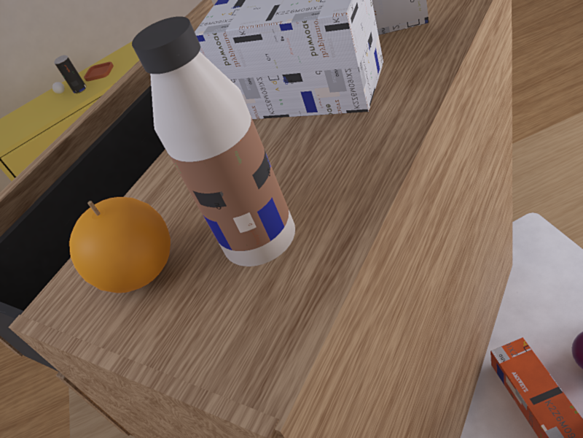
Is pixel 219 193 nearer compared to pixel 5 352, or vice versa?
pixel 219 193

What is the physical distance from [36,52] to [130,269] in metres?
2.556

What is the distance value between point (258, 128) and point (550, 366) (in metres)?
0.523

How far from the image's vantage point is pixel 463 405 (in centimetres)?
67.1

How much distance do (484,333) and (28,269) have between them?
0.548 m

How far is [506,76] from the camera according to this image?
584 millimetres

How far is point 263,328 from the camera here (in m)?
0.311

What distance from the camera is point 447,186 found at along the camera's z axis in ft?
1.485

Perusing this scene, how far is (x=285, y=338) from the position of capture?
11.89 inches

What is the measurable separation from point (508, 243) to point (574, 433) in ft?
0.841

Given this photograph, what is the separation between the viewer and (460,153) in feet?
1.549

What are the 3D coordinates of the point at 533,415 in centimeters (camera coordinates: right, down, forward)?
(28.3, 23.0, 64.5)

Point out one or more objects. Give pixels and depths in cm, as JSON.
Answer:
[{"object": "bottle", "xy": [214, 144], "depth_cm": 28.1}, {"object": "box", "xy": [296, 54], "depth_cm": 40.3}]

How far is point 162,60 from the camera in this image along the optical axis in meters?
0.257

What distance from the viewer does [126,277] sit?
1.083ft

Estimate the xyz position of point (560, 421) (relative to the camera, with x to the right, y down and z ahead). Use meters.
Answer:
(0.308, 0.232, 0.631)

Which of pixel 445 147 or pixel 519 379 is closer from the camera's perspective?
pixel 445 147

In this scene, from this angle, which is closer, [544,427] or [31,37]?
[544,427]
